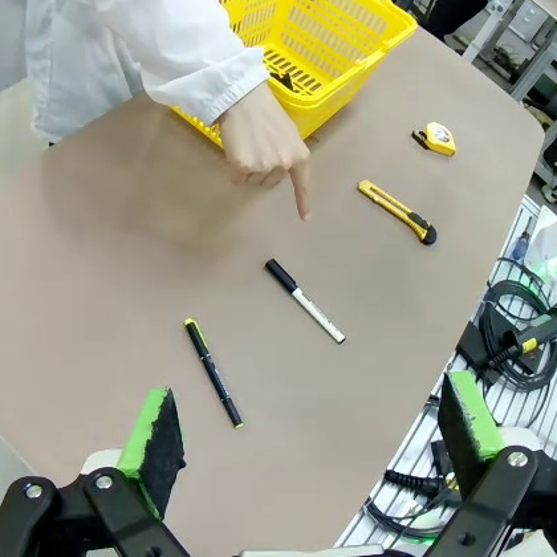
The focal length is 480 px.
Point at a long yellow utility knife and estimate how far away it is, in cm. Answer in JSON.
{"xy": [426, 232], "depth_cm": 71.2}
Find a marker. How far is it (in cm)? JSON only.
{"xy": [272, 265], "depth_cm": 60.3}
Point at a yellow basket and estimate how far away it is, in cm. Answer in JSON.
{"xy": [322, 27], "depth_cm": 77.2}
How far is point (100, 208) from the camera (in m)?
0.577
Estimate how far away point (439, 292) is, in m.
0.681
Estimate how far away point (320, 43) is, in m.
0.791
